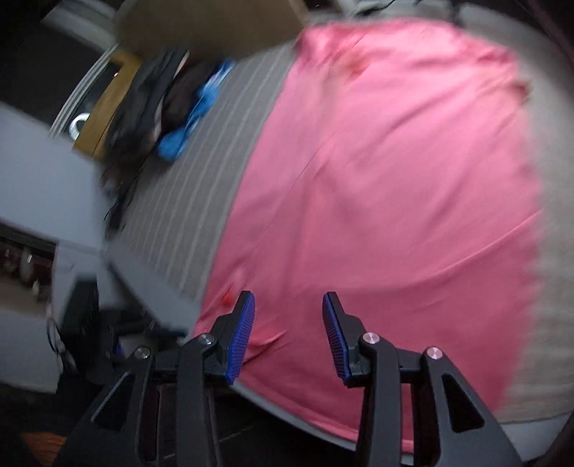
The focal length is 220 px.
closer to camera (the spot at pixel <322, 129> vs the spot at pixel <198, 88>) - The spot at pixel <322, 129>.
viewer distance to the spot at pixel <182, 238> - 35 centimetres.
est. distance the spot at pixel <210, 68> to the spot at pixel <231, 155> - 35 centimetres.
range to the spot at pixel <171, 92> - 37 centimetres.
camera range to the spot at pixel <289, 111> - 29 centimetres.
